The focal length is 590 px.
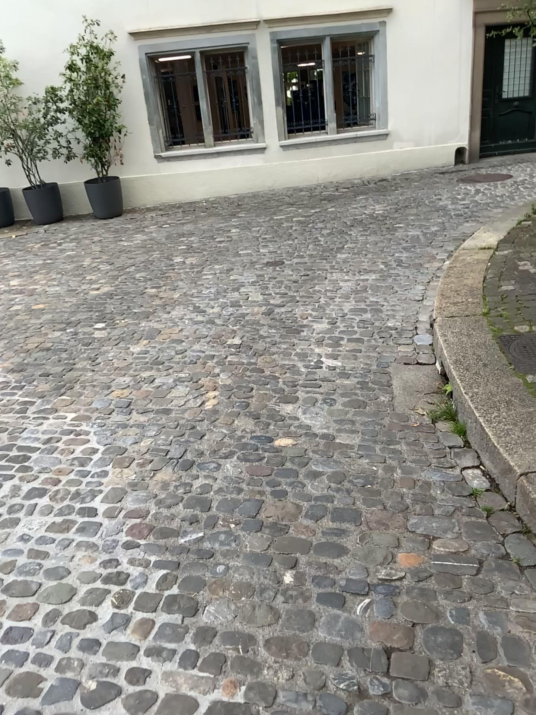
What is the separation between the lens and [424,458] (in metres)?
2.63

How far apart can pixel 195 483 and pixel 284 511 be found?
0.44 metres

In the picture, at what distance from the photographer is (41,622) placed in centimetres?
193

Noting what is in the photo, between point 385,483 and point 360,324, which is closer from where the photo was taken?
point 385,483

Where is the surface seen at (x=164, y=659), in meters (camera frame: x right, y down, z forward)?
(-0.30, 0.91, 1.74)

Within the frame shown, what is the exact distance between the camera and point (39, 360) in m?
4.08

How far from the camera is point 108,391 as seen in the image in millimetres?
3494

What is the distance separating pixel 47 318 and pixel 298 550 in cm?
350

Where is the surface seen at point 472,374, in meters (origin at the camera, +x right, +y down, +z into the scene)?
(1.00, 0.12, 2.90)

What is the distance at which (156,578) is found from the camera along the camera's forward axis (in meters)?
2.06

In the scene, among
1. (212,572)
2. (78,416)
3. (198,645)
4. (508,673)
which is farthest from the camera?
(78,416)

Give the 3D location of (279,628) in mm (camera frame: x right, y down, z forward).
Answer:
(38, 845, 1800)

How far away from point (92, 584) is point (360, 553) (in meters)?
0.94

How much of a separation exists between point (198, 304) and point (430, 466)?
2.58 m

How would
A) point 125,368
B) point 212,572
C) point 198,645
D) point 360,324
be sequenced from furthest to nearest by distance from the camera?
point 360,324
point 125,368
point 212,572
point 198,645

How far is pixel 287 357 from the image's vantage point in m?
3.68

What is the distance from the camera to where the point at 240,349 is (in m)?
3.84

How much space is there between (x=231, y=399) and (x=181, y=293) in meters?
1.94

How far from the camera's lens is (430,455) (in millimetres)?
2652

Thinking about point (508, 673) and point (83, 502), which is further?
point (83, 502)

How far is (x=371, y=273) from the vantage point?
4.87 meters

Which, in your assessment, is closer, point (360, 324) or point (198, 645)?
point (198, 645)

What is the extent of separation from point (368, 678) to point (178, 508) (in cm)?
105
